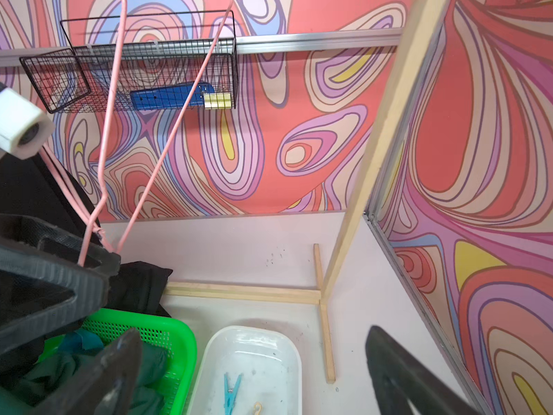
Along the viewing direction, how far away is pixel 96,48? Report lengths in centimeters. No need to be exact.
approx. 48 centimeters
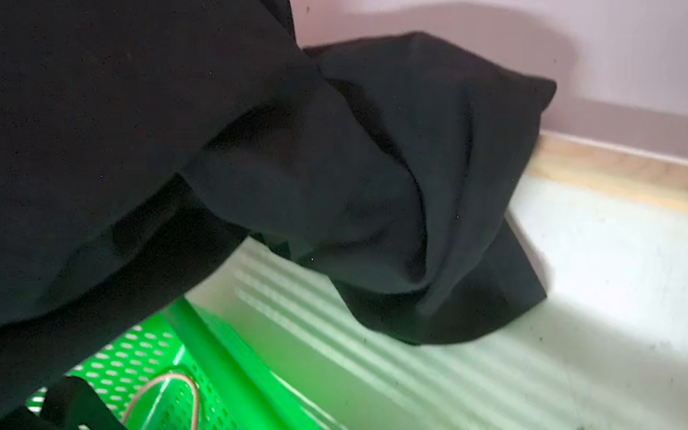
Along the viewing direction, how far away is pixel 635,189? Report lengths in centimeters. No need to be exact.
approx. 24 centimeters
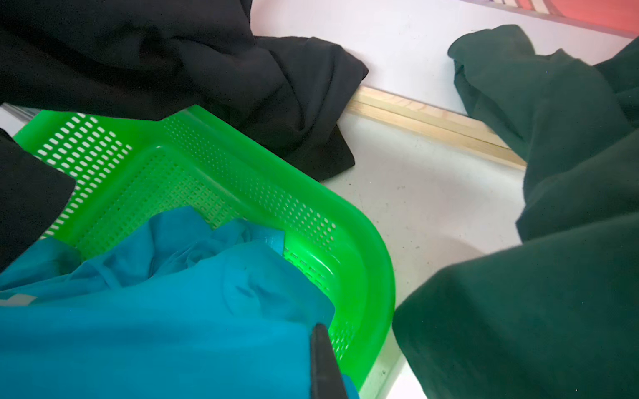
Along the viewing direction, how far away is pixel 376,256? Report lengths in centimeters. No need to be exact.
approx. 21 centimeters
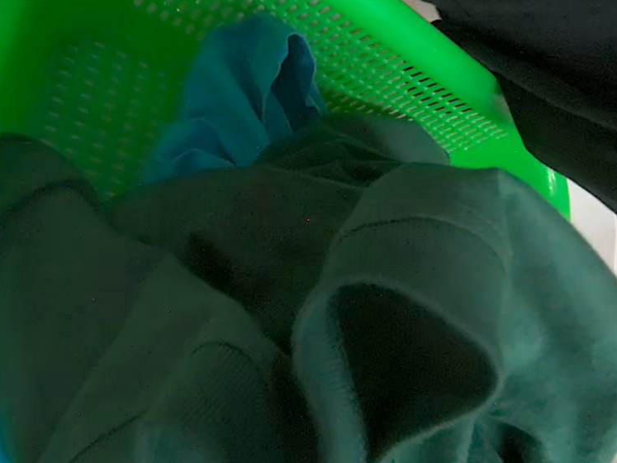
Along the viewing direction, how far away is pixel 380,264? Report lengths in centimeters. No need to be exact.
approx. 11 centimeters
